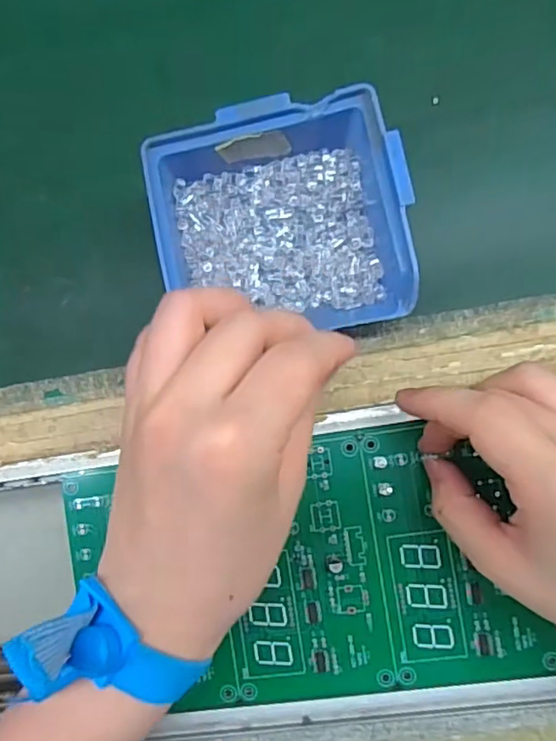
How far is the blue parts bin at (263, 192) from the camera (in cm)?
27.2
